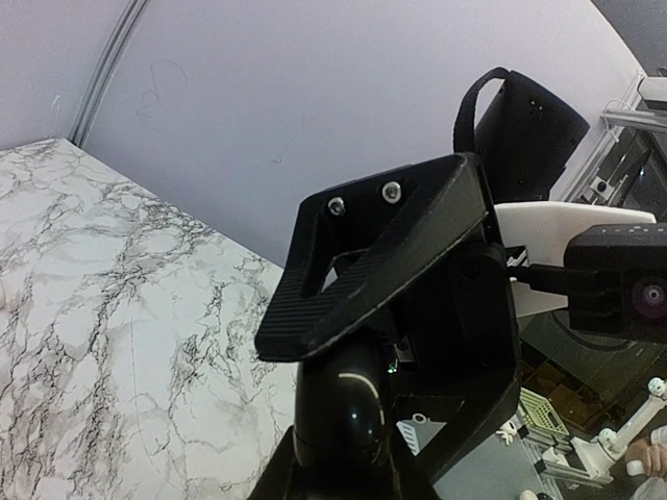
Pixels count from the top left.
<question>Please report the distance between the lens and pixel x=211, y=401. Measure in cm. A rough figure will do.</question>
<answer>35 cm</answer>
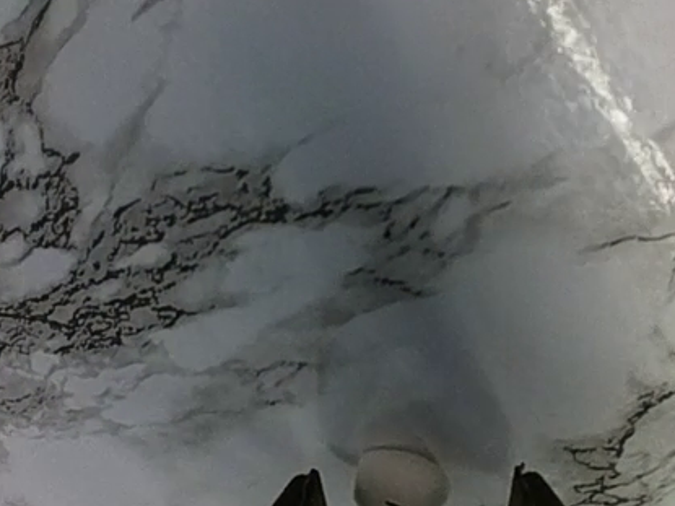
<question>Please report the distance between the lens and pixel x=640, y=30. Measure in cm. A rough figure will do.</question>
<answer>6 cm</answer>
